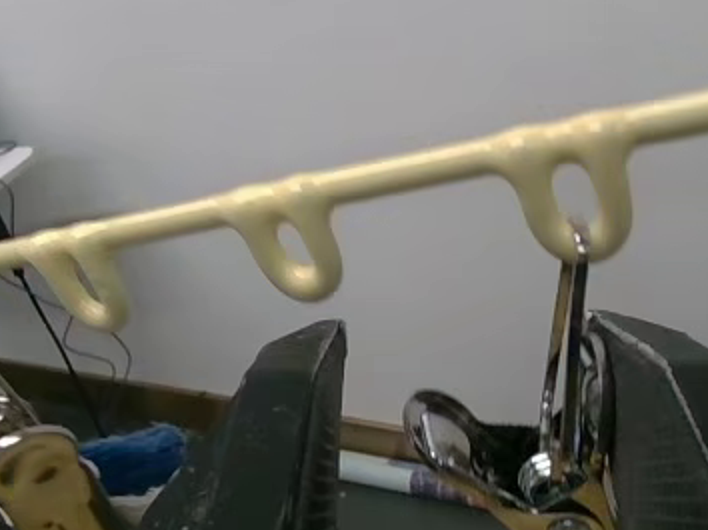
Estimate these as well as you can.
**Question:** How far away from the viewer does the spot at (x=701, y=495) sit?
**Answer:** ~6.7cm

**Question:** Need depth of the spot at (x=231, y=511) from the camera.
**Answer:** ~6.6cm

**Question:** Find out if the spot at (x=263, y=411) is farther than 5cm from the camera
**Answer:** Yes

